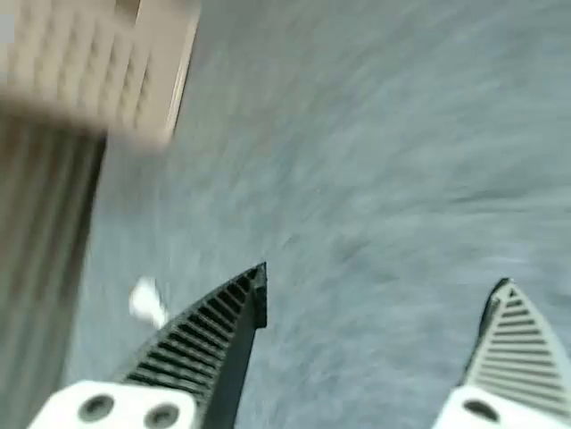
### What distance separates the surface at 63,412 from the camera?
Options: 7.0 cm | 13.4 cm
7.0 cm

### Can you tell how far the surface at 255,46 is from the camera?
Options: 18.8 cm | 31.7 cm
31.7 cm

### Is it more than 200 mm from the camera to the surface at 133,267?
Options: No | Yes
Yes

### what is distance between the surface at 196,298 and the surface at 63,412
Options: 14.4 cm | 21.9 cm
21.9 cm

